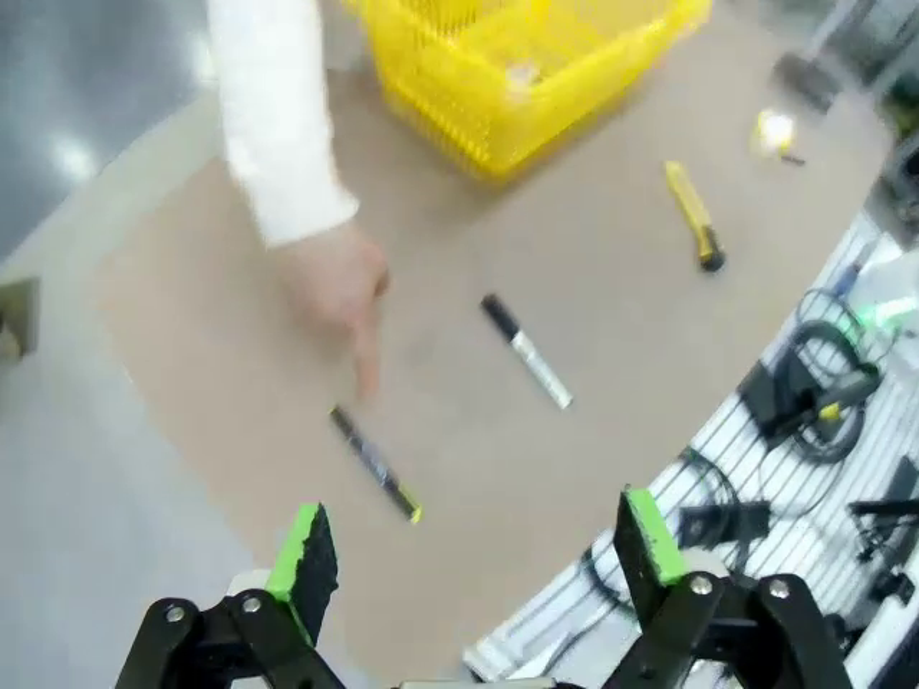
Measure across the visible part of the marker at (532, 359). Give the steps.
True size ≈ 13.5 cm
Endpoints: (485, 296), (567, 405)
Size in the image = √((567 − 485)² + (405 − 296)²) = 136 px
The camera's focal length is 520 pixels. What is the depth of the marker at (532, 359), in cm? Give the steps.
Depth = focal length × true size / size in the image = 520 × 13.5 / 136 = 51.6 cm
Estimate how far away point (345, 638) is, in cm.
43.9
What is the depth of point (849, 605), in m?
0.602
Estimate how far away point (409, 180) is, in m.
0.547
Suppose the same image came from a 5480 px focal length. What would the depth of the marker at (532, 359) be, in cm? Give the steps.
Depth = focal length × true size / size in the image = 5480 × 13.5 / 136 = 544.0 cm
